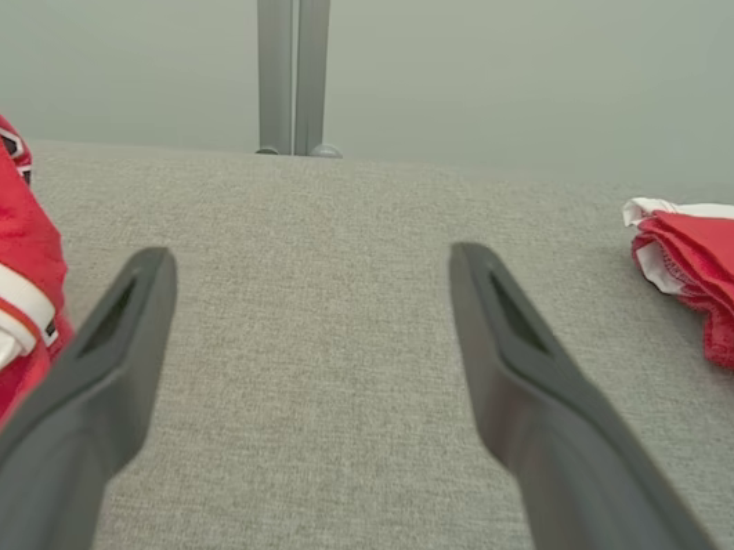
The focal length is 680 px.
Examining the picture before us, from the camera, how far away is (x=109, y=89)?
2.402ft

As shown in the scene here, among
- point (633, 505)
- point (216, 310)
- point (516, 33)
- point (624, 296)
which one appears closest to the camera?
point (633, 505)

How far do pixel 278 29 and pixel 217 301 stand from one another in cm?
47.4

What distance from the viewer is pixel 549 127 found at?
0.756 metres

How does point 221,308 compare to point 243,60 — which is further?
point 243,60

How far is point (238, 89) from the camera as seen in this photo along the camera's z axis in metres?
0.734

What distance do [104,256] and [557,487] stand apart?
0.294 metres

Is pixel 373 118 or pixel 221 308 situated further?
pixel 373 118

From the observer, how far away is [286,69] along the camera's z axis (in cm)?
72.4

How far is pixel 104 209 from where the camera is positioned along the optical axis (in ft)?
1.201

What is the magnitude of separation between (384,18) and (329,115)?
0.124 m

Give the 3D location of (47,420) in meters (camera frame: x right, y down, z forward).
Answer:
(-0.036, 0.017, 0.074)

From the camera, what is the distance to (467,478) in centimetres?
24.8

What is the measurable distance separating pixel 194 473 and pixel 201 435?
16 mm

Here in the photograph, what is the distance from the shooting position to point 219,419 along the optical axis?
0.834 feet

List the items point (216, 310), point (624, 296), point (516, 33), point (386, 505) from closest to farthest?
point (386, 505)
point (216, 310)
point (624, 296)
point (516, 33)

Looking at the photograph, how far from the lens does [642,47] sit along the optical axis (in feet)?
2.301

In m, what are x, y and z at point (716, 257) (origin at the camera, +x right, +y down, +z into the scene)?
(0.147, -0.008, 0.307)

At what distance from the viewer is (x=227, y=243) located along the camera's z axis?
1.149 ft

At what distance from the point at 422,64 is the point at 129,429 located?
0.687 m

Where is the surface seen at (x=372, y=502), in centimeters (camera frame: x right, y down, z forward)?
(0.1, 7.5, 23.6)

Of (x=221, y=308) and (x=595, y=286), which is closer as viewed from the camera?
(x=221, y=308)

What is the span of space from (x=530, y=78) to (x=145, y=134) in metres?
0.432
